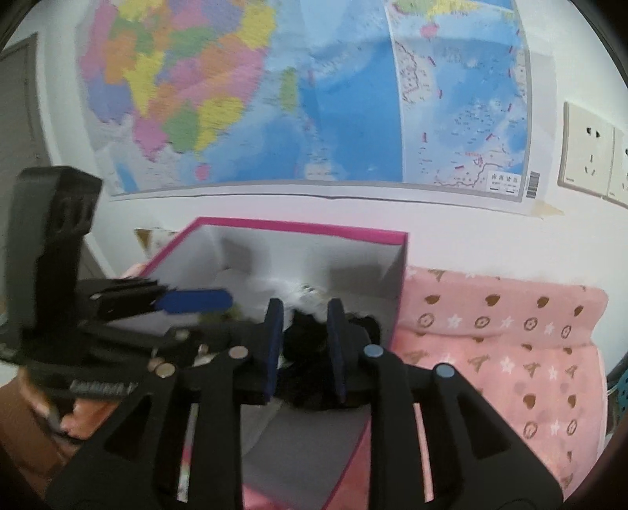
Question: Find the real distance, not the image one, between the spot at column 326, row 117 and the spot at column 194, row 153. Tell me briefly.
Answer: Estimated: 20.7 centimeters.

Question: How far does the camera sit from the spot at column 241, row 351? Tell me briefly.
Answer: Maybe 7.6 centimeters.

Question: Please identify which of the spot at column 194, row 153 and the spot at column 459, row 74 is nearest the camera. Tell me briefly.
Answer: Should be the spot at column 459, row 74.

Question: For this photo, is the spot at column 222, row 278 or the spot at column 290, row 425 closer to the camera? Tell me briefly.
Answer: The spot at column 290, row 425, by the look of it.

